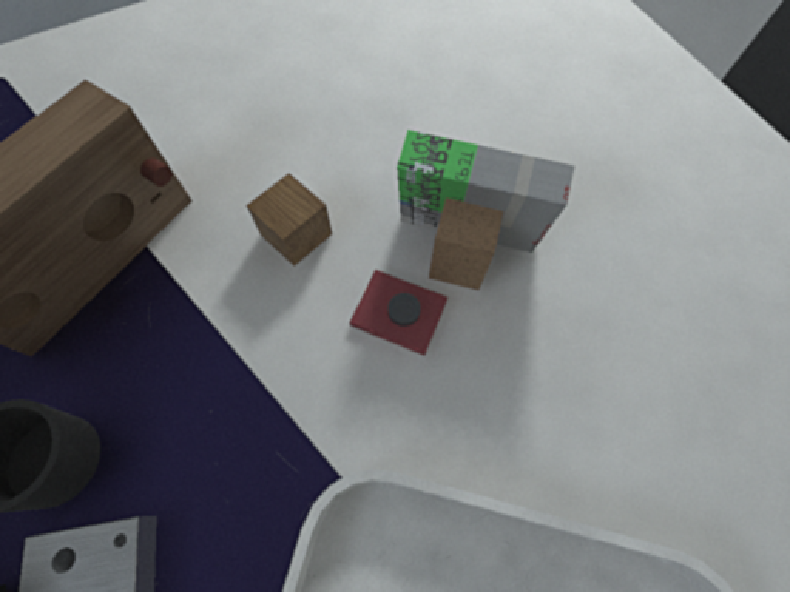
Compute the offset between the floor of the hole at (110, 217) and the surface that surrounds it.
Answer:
About 1.4 cm
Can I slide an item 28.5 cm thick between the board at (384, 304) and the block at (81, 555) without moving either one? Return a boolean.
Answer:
False
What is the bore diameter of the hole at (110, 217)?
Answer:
About 4.0 cm
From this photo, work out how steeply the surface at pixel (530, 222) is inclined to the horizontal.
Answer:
About 80°
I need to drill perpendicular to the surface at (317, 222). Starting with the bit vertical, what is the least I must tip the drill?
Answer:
About 89°
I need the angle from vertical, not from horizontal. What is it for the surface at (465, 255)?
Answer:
About 0°
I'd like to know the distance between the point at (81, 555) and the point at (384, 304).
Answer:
About 24.6 cm
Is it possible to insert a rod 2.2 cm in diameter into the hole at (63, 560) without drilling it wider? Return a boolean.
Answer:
False
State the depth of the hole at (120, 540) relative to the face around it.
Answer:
About 0.8 cm
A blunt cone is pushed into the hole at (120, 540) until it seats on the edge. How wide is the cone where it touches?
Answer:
About 0.8 cm
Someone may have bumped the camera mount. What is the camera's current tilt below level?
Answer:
About 66°
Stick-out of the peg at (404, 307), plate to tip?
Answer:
About 0.8 cm
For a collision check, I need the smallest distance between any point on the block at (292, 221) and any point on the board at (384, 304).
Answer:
About 5.2 cm
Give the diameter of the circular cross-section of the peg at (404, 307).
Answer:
About 2.5 cm
